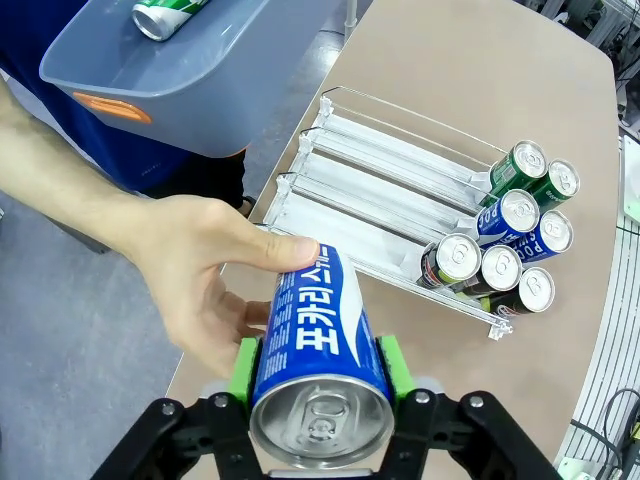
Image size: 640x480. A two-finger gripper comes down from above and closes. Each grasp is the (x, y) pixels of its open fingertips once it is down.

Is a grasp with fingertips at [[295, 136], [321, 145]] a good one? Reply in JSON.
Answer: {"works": true}

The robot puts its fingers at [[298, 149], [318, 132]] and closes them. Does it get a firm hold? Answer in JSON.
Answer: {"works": false, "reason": "too_narrow"}

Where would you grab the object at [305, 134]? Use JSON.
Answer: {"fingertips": [[294, 140], [317, 150]]}

